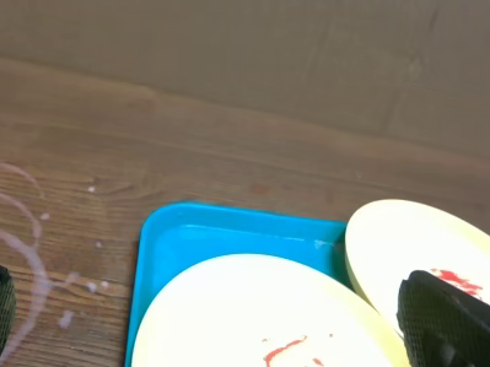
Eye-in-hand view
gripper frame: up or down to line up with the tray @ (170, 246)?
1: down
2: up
1
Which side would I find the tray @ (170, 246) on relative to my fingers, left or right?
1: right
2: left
2
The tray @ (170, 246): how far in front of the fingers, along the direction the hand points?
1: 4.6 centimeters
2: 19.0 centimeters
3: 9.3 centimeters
2
